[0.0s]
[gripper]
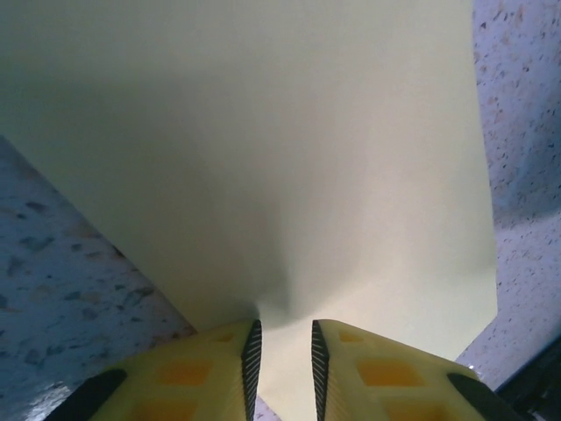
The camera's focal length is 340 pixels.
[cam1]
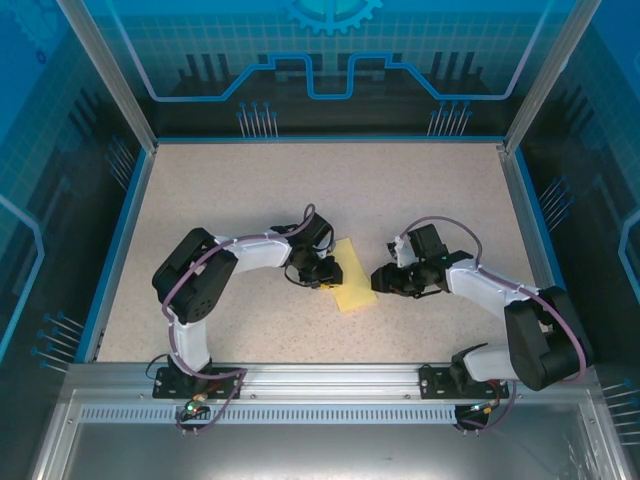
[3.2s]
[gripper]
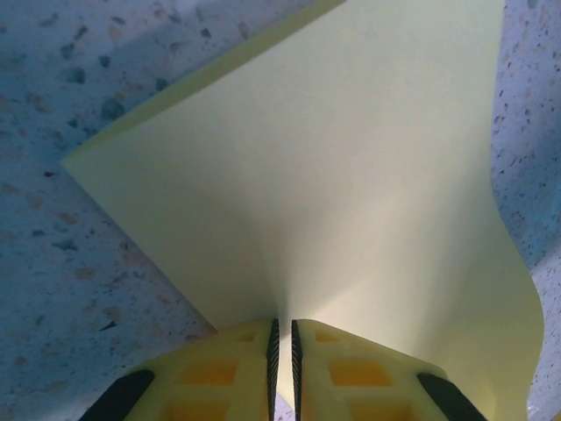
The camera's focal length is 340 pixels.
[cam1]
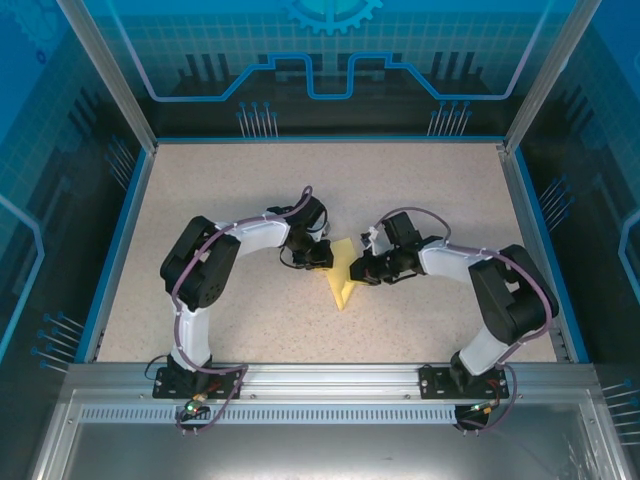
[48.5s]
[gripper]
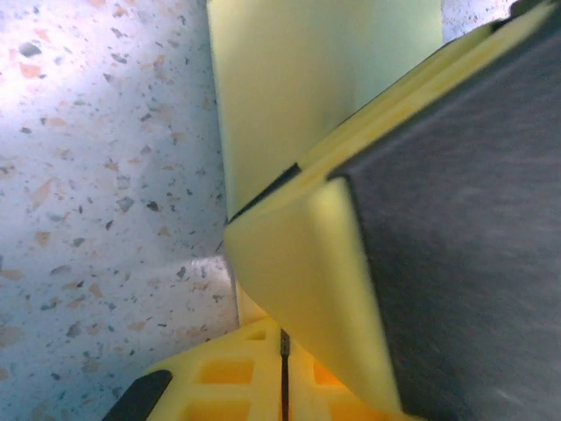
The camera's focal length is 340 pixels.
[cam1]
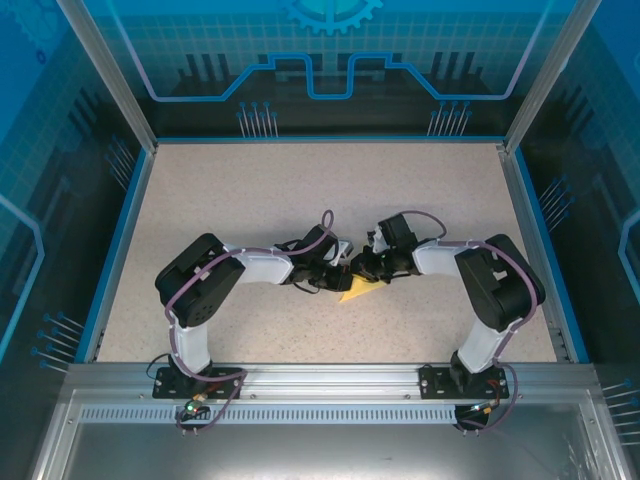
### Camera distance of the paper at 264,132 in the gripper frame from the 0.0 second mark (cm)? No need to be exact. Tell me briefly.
7 cm, roughly.

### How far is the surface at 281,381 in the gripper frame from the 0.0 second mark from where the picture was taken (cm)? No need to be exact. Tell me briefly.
11 cm.

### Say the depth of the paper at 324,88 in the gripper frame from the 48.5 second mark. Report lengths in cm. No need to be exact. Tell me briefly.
10 cm from the camera.

